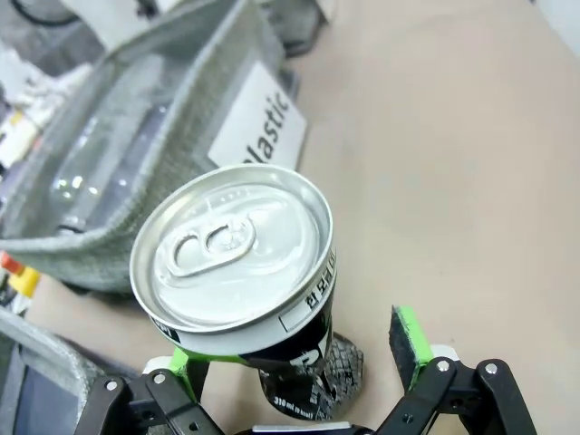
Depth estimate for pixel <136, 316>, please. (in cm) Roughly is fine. 23
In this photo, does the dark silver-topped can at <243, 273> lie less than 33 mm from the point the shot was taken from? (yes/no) no
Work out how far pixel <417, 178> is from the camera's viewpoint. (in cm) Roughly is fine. 23
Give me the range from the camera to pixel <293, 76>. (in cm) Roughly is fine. 34
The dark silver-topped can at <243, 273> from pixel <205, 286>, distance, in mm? 10
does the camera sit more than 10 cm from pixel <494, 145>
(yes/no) yes
